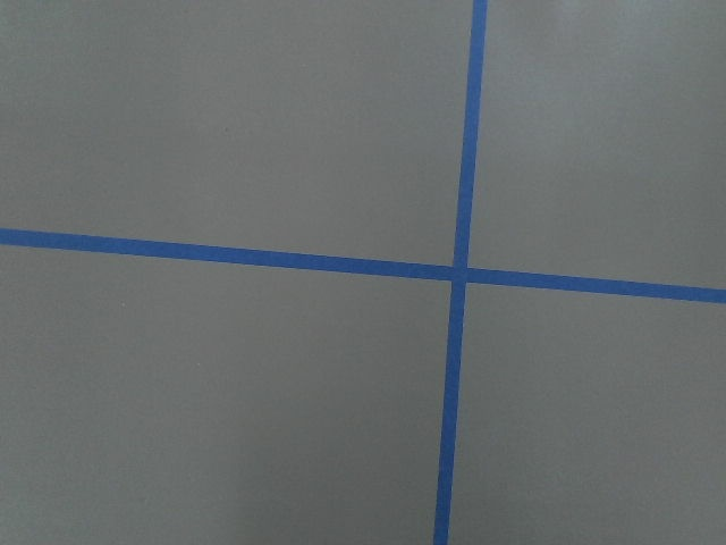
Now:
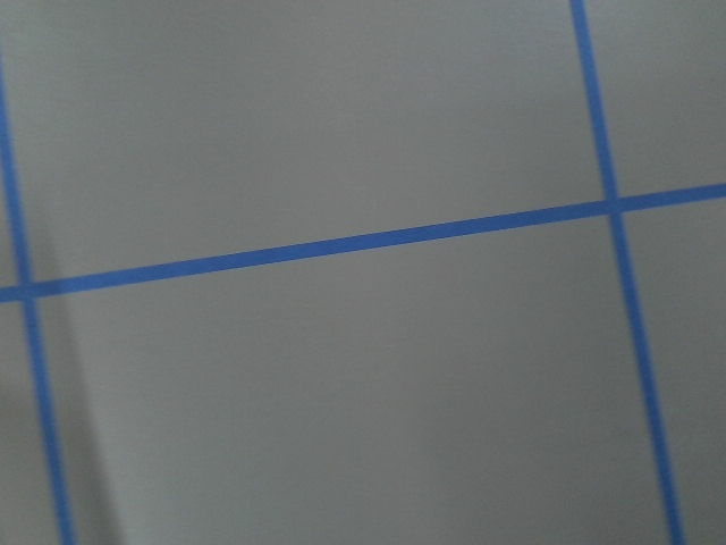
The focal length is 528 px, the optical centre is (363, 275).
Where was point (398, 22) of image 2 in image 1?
[294, 38]
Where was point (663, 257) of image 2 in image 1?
[495, 335]
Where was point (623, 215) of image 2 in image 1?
[466, 285]
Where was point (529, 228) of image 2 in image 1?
[371, 276]
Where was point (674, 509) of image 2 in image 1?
out of view
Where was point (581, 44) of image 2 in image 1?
[469, 109]
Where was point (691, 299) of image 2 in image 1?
[511, 382]
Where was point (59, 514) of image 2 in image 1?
out of view
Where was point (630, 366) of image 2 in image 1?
[435, 434]
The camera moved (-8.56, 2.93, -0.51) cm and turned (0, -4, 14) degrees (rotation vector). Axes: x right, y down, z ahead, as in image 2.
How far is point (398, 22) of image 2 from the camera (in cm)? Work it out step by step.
Match in image 1: (294, 38)
Lens distortion: small
Corrected for the turn = (294, 38) rotated by (0, 4, -14) degrees = (276, 59)
Parallax in x = 276 − 398 = -122 px
Pixels from centre = 276 − 363 = -87 px
Depth = (focal length × move right − pixels from centre × move ahead) ÷ parallax = (528 × (-8.56) − (-87) × (-0.51)) ÷ (-122) = (-4519.68 − 44.37) ÷ (-122) = -4564.05 ÷ (-122) = 37.4 cm
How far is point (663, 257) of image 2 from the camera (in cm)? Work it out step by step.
Match in image 1: (495, 335)
Lens distortion: small
Corrected for the turn = (495, 335) rotated by (0, 4, -14) degrees = (545, 297)
Parallax in x = 545 − 663 = -118 px
Pixels from centre = 545 − 363 = 182 px
Depth = (focal length × move right − pixels from centre × move ahead) ÷ parallax = (528 × (-8.56) − 182 × (-0.51)) ÷ (-118) = (-4519.68 − (-92.82)) ÷ (-118) = -4426.86 ÷ (-118) = 37.5 cm
